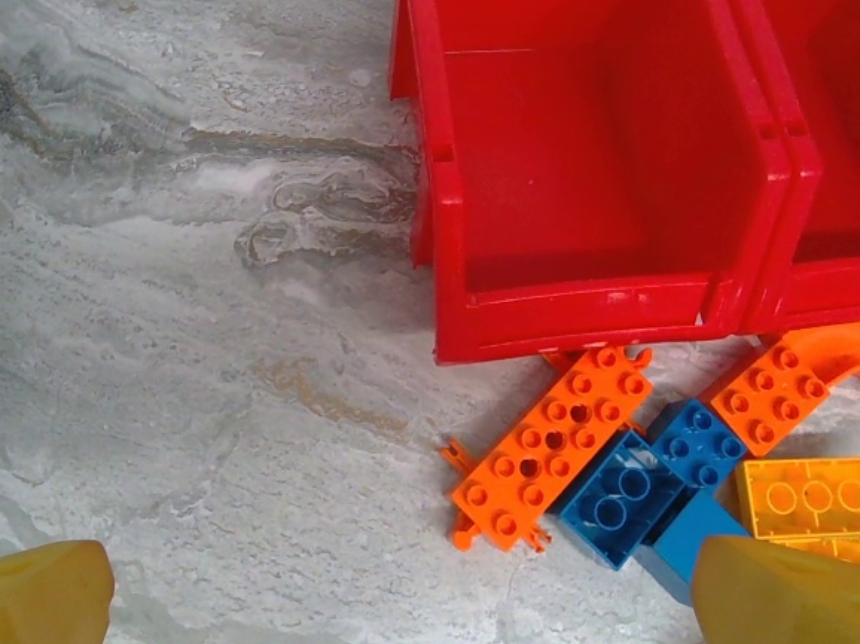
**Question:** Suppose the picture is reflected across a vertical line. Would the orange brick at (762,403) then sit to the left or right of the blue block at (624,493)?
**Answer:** left

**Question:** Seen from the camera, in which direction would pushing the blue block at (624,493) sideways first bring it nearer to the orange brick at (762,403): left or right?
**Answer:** right

